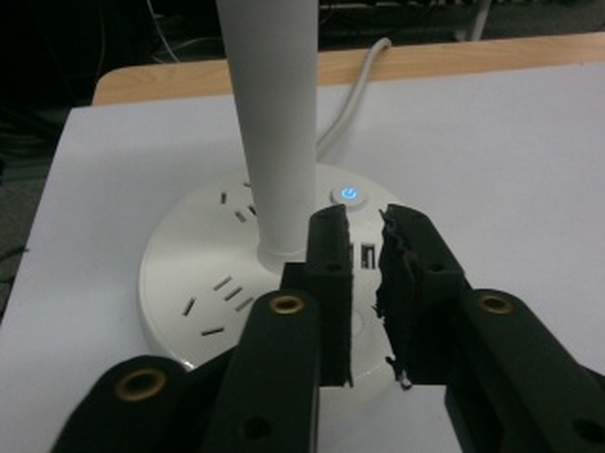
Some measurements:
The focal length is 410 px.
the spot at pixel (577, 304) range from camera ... 180 millimetres.
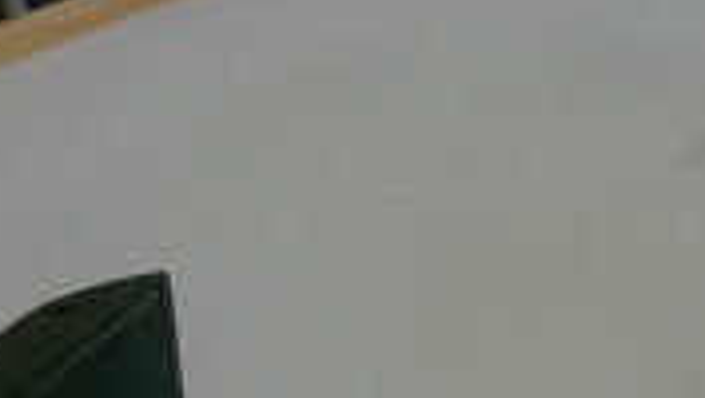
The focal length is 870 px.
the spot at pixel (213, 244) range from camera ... 352 millimetres.
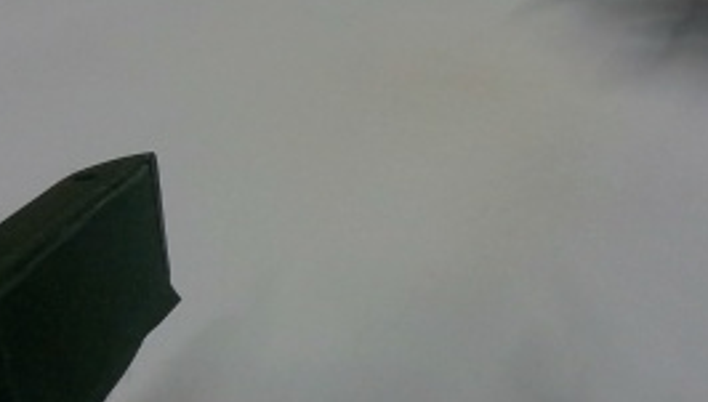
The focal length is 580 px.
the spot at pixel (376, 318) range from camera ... 193 millimetres.
